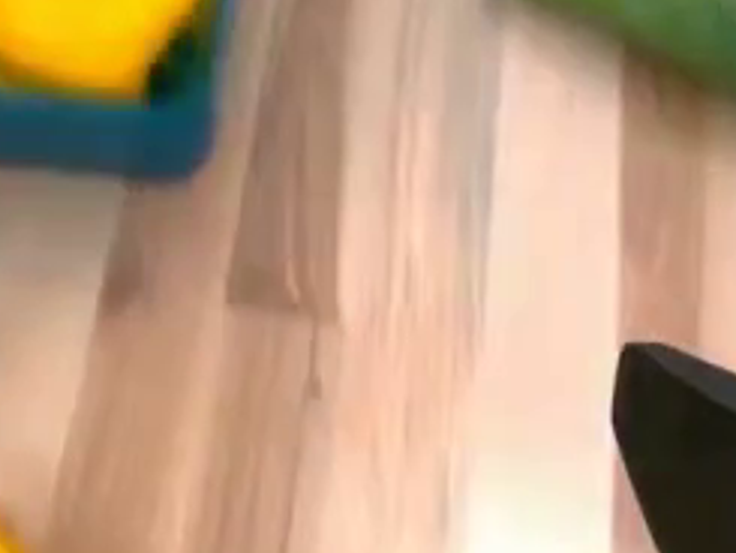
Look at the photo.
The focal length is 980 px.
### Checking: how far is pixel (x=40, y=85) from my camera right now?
Estimated at 11.5 inches.

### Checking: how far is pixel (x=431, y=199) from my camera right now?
Estimated at 13.9 inches.

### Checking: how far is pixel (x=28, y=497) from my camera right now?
Estimated at 12.0 inches.

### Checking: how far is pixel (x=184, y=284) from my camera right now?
Estimated at 13.2 inches.

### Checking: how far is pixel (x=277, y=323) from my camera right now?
Estimated at 13.1 inches.

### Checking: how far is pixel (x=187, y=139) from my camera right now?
Estimated at 12.3 inches.

